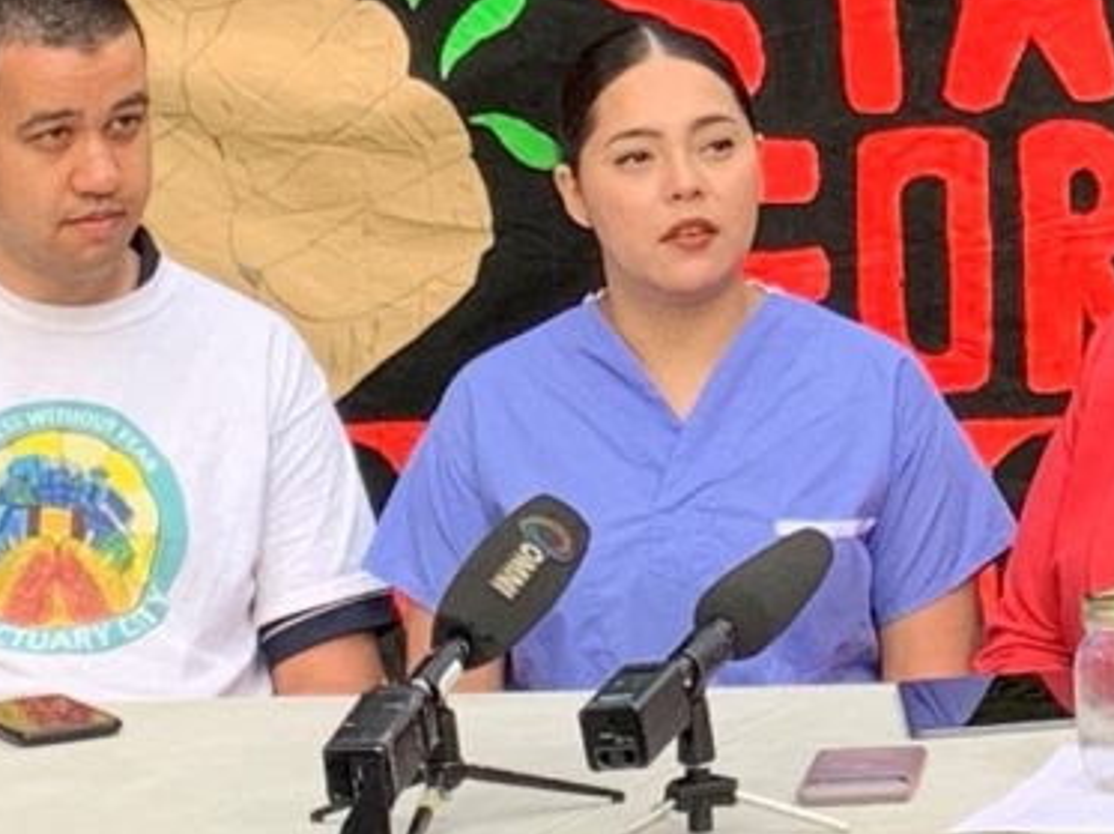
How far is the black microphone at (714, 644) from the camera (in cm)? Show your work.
Opposite edges: (588, 767), (823, 532)
Actual size parallel to the image plane ≈ 24.8 cm
Size in pixels = √((823 - 588)² + (767 - 532)²) = 332 px
Focal length ≈ 3590 px
Depth = focal length × actual size / size in pixels = 3590 × 24.8 / 332 = 268.2 cm
